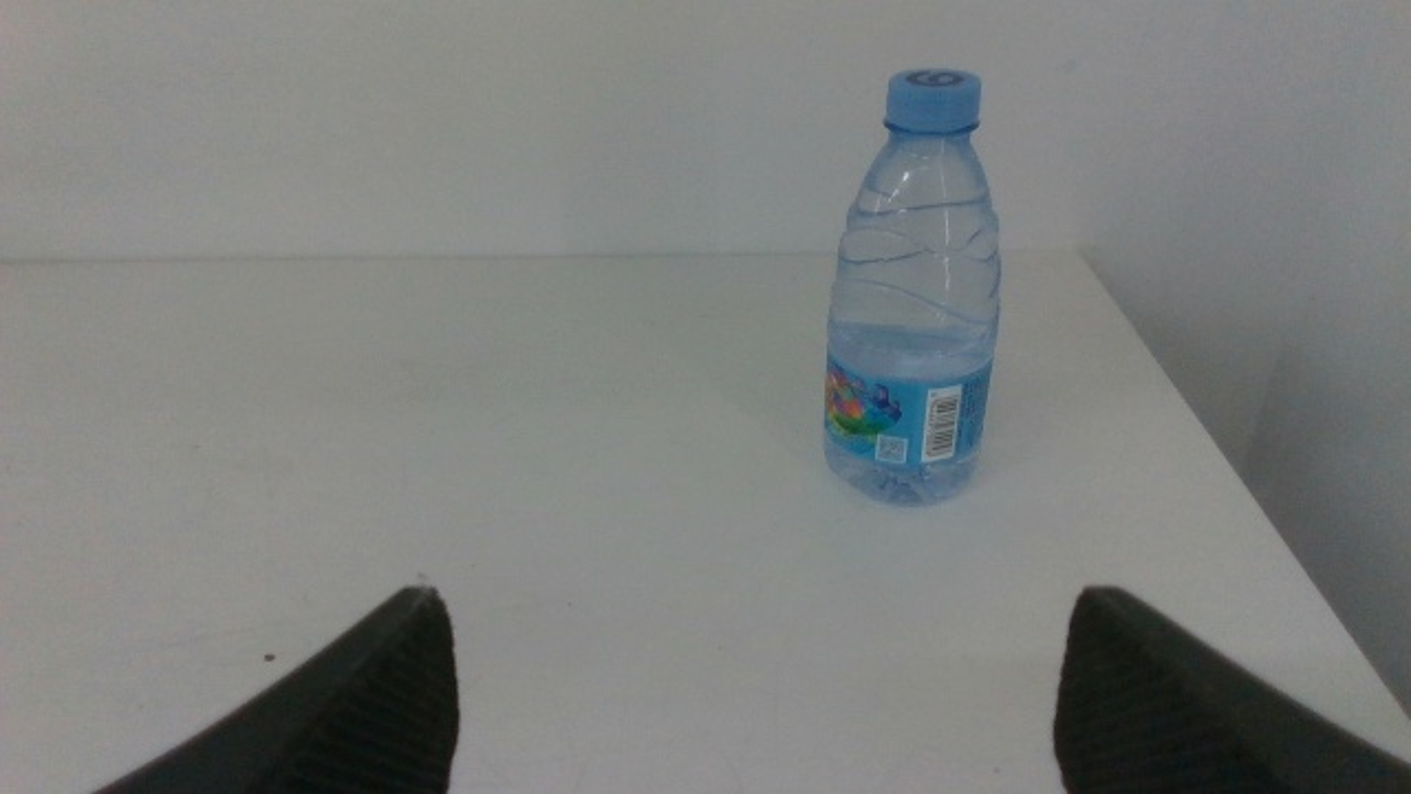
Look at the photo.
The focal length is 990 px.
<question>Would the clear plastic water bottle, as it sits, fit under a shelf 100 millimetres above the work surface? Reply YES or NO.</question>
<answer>NO.</answer>
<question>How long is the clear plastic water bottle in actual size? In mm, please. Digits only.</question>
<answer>163</answer>
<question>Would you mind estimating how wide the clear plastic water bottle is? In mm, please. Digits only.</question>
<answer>60</answer>
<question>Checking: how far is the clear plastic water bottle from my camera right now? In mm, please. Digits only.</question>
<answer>360</answer>
